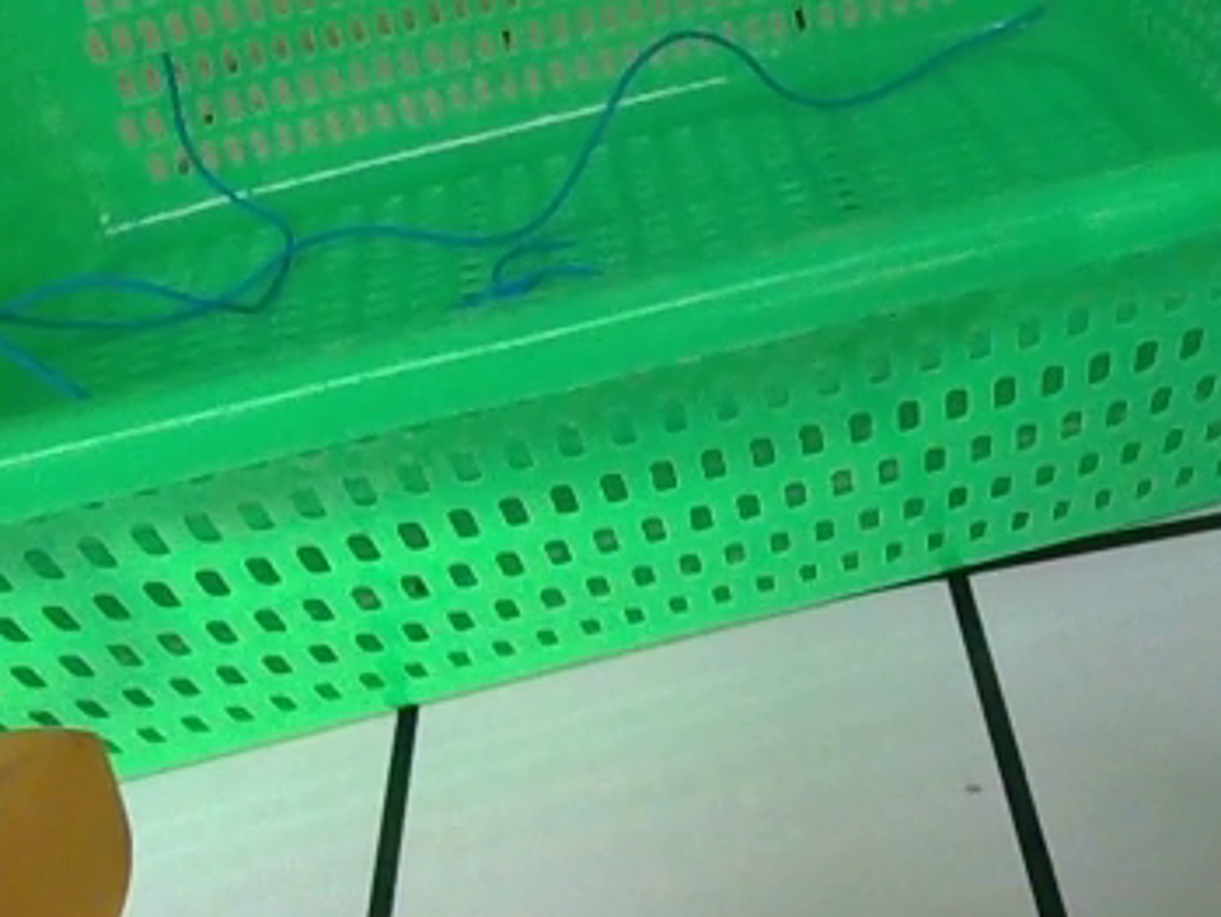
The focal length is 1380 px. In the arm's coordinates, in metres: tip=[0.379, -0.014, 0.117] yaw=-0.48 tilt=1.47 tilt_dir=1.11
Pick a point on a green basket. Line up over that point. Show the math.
Green basket: at (692, 308)
Where the gripper would land: below the image
Error right in the image: about -0.011 m
Error up in the image: about 0.074 m
Image right, in the arm's axes = (cos(yaw), sin(yaw)) = (cos(-0.48), sin(-0.48)) = (0.887, -0.462)
Image up, in the arm's axes = (-sin(yaw), cos(yaw)) = (0.462, 0.887)
Move = error right * image right + error up * image up = -0.011 * (0.887, -0.462) + 0.074 * (0.462, 0.887) = (0.024, 0.071) m
Goal = tip + move = (0.379, -0.014) + (0.024, 0.071) = (0.403, 0.057) m
Length of the move = sqrt(0.024^2 + 0.071^2) = 0.075 m
Lined up before moving (within 0.02 m)? 0.075 >= 0.02, so no
